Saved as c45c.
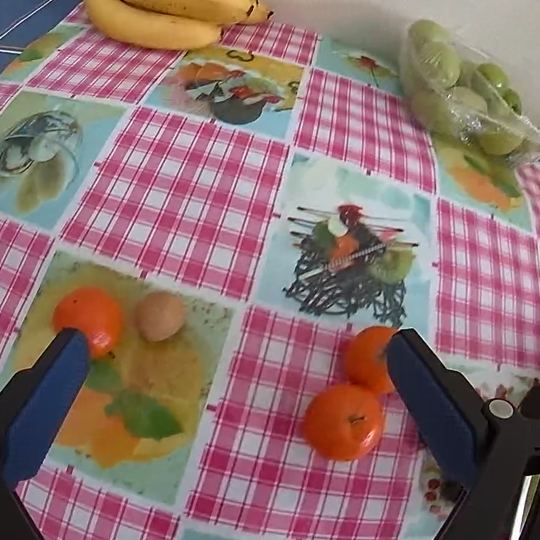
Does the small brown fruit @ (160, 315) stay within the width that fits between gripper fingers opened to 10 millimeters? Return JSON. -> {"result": false}
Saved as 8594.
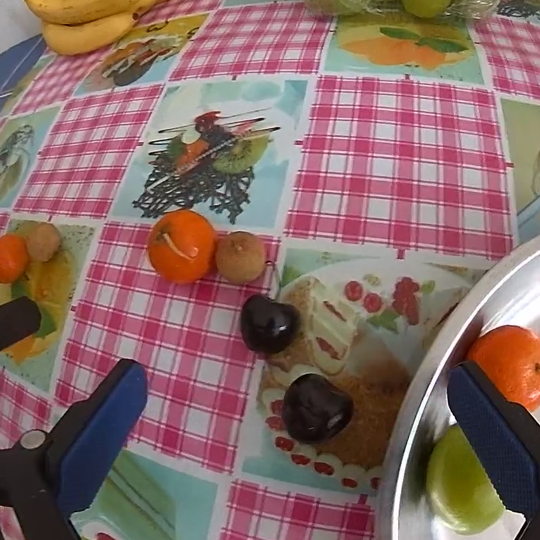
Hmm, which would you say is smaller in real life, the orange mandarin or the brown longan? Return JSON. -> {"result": "brown longan"}
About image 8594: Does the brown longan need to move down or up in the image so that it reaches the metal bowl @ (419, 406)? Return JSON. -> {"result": "down"}
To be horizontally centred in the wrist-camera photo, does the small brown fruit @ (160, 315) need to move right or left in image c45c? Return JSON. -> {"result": "right"}
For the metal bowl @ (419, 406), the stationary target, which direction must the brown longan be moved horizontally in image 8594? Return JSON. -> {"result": "right"}
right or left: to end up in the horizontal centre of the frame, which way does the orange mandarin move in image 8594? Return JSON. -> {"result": "right"}
